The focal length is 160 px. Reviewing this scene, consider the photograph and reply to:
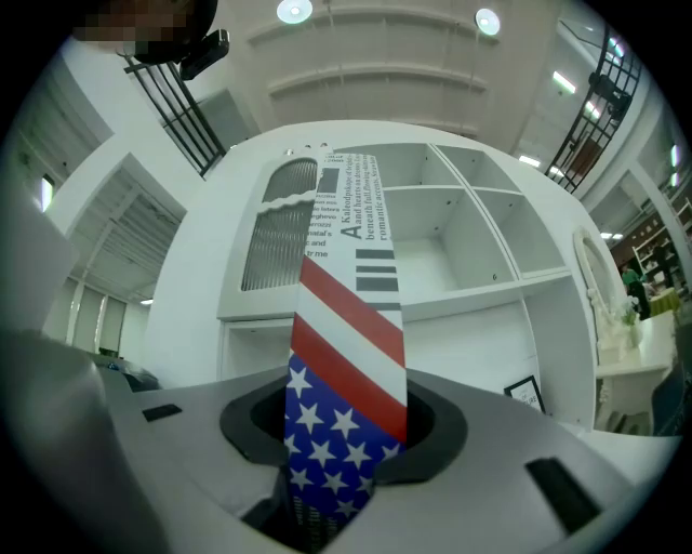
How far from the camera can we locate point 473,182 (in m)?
0.631

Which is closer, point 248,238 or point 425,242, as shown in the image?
point 248,238

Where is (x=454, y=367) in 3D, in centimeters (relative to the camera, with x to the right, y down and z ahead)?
(35.3, 27.8, 43.3)

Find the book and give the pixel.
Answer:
[348, 325]

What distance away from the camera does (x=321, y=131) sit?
4.373ft

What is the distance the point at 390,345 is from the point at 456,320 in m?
0.562

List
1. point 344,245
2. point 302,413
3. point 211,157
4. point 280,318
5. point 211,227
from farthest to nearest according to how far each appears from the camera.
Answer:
1. point 211,157
2. point 211,227
3. point 280,318
4. point 344,245
5. point 302,413

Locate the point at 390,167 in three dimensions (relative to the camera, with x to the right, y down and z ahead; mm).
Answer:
(207, -509, 633)

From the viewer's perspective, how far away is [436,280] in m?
0.546

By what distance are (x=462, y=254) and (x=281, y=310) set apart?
1.853 feet

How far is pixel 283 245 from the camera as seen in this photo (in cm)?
37.4

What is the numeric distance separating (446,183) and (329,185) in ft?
1.958

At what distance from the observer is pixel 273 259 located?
363 millimetres

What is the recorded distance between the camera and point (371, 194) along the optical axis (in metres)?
0.108

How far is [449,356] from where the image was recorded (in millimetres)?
449

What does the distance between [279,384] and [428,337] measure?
532 millimetres

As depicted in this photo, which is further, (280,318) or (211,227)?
(211,227)

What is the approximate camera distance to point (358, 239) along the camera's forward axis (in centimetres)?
9.5
